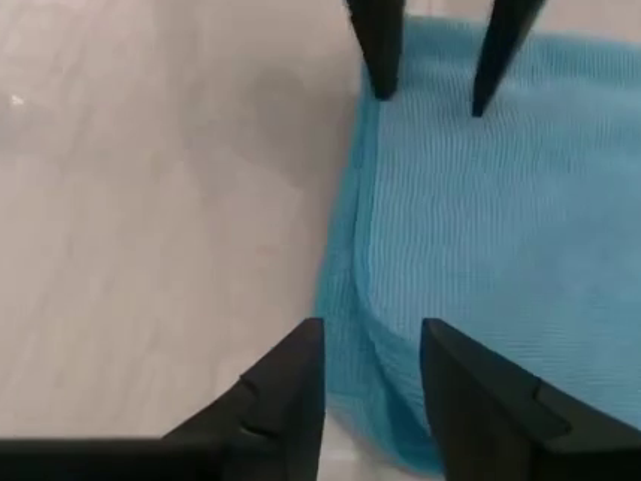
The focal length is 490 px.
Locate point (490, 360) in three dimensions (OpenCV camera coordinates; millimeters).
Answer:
(29, 21, 81)

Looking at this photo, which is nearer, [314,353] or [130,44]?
[314,353]

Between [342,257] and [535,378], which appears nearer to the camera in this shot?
[535,378]

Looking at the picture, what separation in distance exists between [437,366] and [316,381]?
2.4cm

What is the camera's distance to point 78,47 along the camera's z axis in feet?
0.75

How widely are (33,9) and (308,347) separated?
9.72 inches

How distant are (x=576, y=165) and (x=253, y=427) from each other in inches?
7.32

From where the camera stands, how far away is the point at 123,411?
5.80 inches

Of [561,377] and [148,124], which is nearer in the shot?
[561,377]

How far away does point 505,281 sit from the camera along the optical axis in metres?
0.17

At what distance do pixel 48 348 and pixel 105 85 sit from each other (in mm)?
121

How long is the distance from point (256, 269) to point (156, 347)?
0.140 feet

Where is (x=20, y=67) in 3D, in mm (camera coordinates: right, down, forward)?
(-135, -77, 220)

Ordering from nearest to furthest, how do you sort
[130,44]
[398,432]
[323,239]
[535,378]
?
[535,378] → [398,432] → [323,239] → [130,44]

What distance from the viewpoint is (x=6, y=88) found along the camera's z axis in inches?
8.38

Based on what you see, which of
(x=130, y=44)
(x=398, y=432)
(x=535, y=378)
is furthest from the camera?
(x=130, y=44)

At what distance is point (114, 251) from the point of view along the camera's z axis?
0.17 metres

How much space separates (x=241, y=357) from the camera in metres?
0.16

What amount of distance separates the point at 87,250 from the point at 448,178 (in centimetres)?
14.0

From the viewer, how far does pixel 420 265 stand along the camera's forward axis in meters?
0.18

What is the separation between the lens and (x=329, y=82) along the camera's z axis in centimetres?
22.7

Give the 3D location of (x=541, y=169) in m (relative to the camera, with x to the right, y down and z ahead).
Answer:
(0.090, -0.029, 0.195)

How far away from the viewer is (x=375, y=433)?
0.15 m
